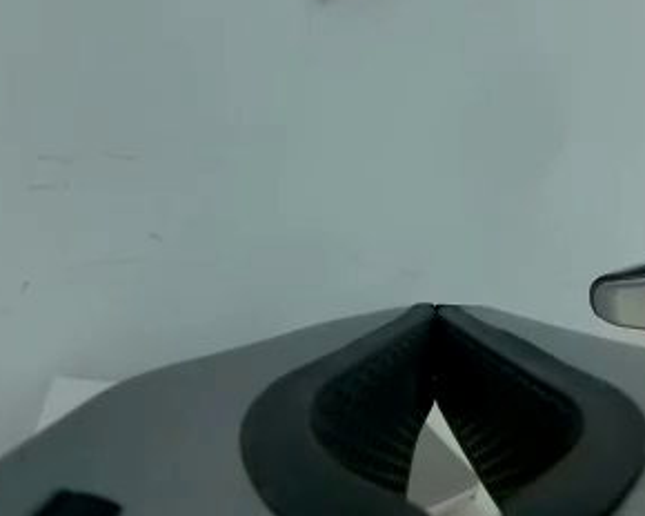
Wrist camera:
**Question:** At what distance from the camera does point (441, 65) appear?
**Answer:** about 68.4 centimetres

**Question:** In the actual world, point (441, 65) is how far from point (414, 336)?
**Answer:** about 80.1 centimetres

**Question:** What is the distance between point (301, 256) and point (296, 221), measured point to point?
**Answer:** about 9.7 centimetres

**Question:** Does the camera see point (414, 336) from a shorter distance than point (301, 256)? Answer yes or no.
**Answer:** yes

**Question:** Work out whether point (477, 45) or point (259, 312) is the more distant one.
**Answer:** point (259, 312)

